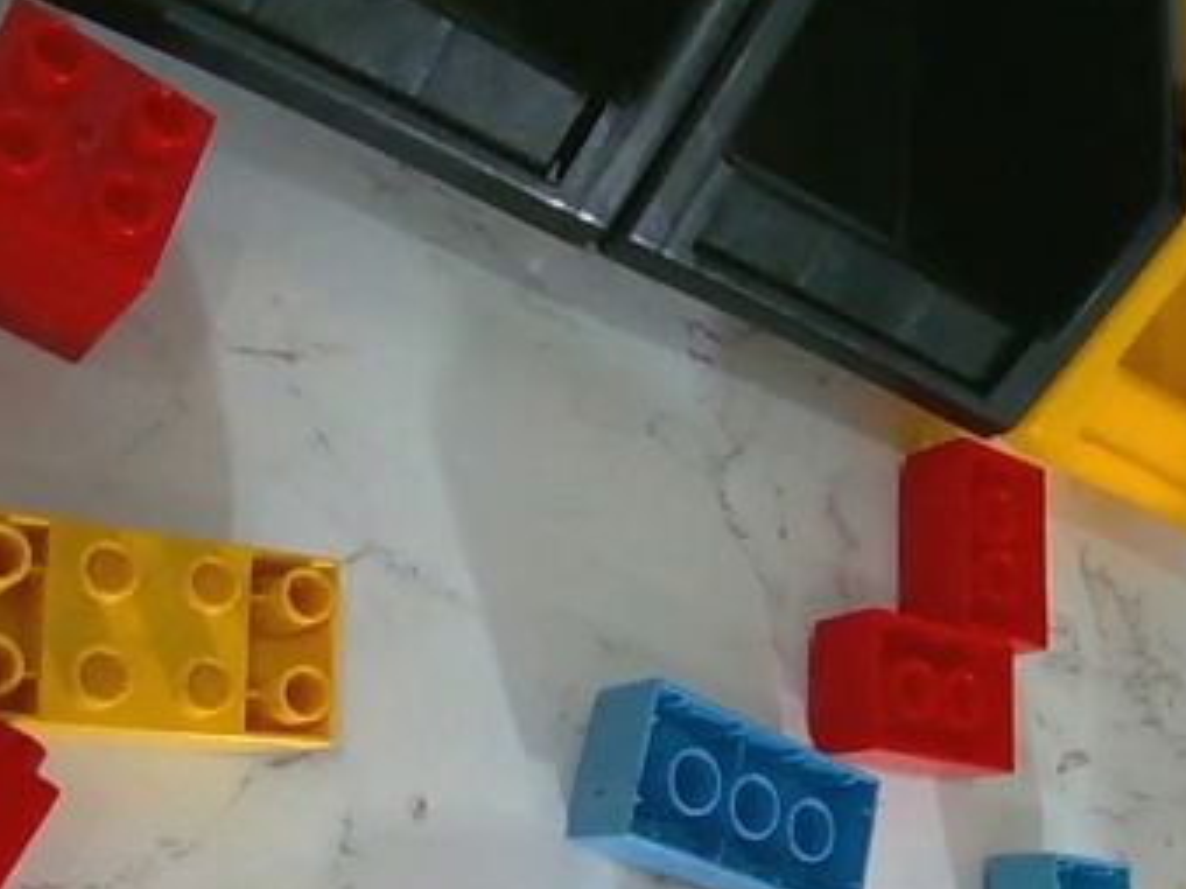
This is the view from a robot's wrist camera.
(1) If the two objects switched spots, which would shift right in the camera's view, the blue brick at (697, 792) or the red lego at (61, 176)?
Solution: the red lego
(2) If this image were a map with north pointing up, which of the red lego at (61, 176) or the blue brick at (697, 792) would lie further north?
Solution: the red lego
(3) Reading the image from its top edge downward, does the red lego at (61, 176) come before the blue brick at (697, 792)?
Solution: yes
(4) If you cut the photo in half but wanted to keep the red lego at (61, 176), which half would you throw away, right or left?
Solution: right
